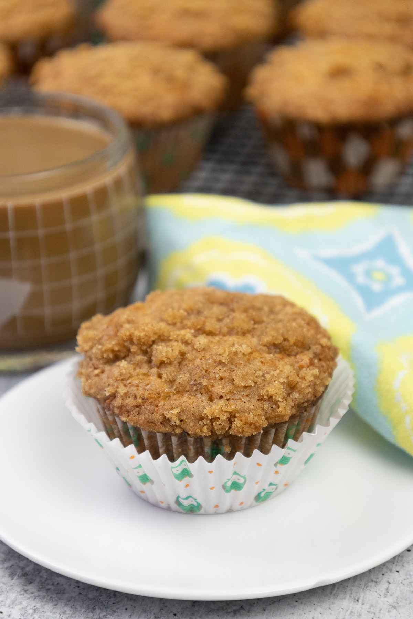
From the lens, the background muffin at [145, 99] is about 47.8 cm away.
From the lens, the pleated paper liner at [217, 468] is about 31.2 cm away.
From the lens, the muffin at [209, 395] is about 30.9 cm away.
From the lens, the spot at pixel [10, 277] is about 38.2 cm away.
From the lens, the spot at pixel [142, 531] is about 31.7 cm away.
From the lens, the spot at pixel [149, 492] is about 32.3 cm away.
